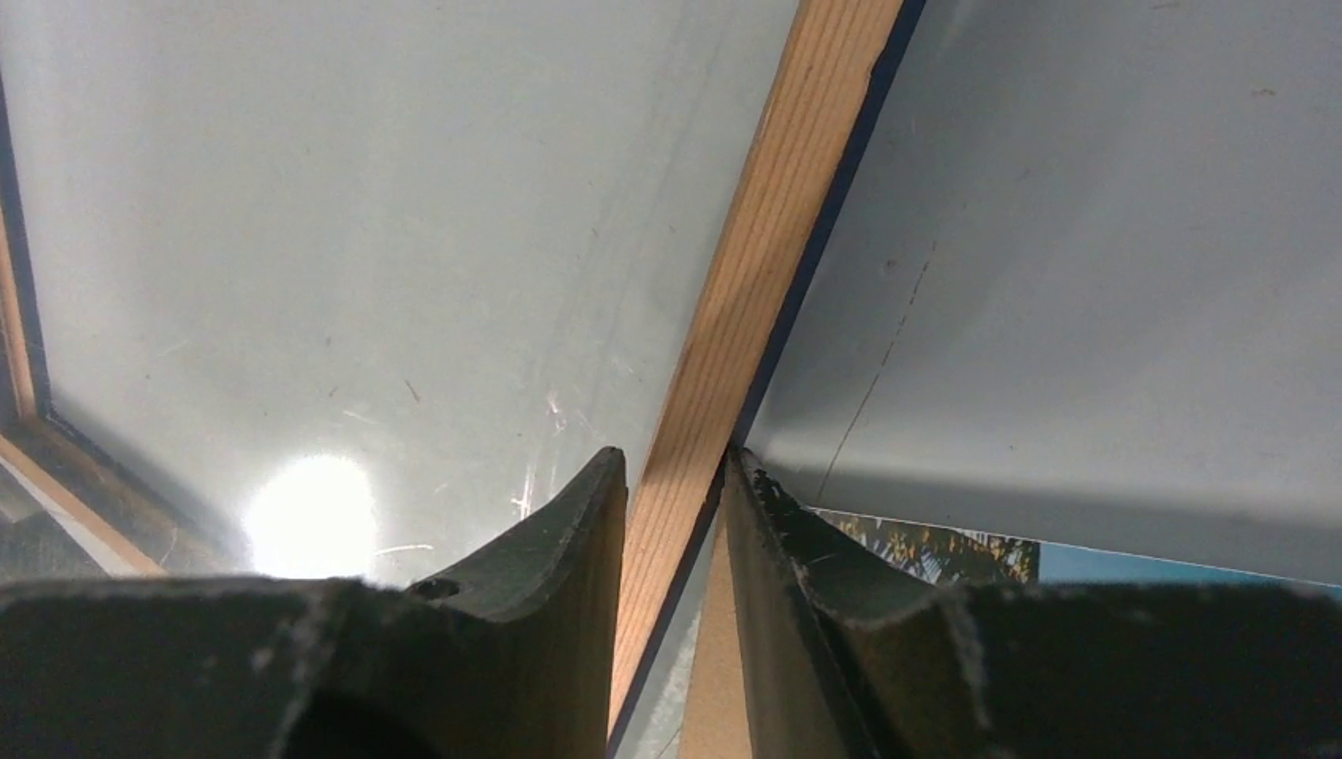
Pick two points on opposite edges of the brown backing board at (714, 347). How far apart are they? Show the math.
Actual size ≈ 1.4 cm
Endpoints: (688, 337), (757, 364)
Apparent size = √((757 − 688)² + (364 − 337)²) = 74 px
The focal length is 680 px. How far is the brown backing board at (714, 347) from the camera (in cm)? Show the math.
Depth = focal length × actual size / apparent size = 680 × 1.4 / 74 = 12.9 cm
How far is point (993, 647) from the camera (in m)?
0.03
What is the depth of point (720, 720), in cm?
17.8
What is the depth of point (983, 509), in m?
0.14
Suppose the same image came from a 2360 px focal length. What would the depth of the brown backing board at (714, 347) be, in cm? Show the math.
Depth = focal length × actual size / apparent size = 2360 × 1.4 / 74 = 44.6 cm
